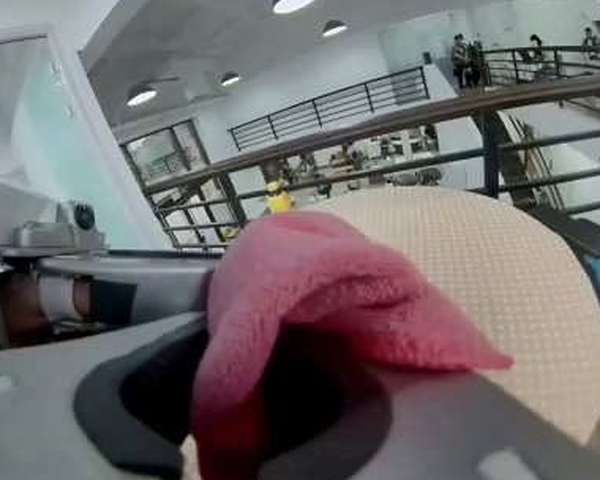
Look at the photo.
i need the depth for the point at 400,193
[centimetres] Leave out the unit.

88

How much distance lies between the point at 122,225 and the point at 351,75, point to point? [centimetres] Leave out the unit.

674

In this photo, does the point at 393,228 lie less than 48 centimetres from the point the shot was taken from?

no

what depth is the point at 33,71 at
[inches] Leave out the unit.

28

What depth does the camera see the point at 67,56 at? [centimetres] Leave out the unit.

84

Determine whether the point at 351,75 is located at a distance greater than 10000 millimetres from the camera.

no

